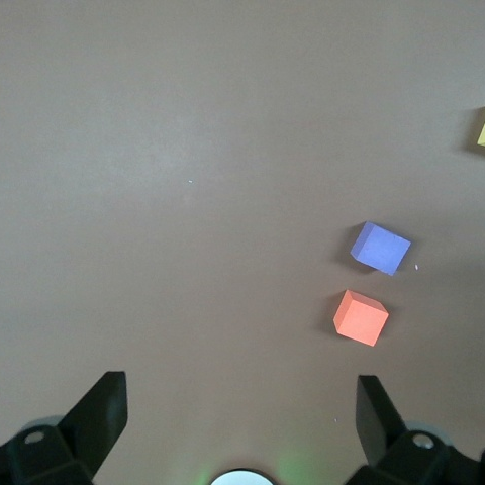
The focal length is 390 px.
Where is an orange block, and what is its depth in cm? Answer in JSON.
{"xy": [361, 315], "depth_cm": 61.4}
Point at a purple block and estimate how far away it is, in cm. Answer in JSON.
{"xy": [381, 250], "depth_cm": 59.0}
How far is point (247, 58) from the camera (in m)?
0.609
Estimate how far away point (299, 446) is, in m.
0.726
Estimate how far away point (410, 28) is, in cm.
59.0
